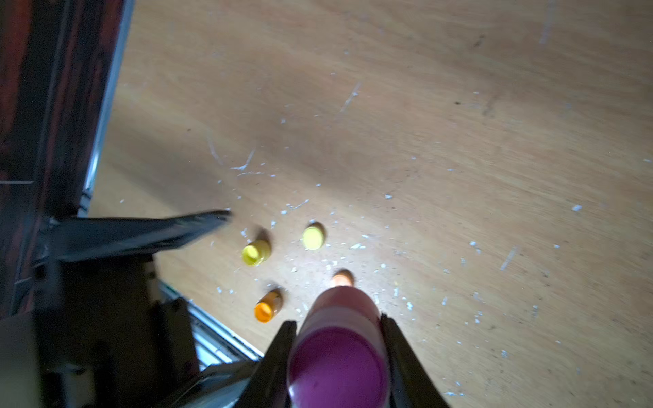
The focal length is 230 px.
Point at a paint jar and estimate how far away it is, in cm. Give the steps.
Pixel: (257, 251)
Endpoints: (243, 260), (269, 245)
Apparent size = sqrt((269 - 243)**2 + (260 - 245)**2) = 30 px
Physical size ~ 4.4 cm
Distance = focal length * physical size / apparent size = 230 * 4.4 / 30 = 33.7 cm
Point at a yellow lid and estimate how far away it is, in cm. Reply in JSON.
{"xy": [314, 235], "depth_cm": 33.6}
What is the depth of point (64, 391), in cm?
10.8
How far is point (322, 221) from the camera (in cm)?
33.9
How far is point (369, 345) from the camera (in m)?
0.067
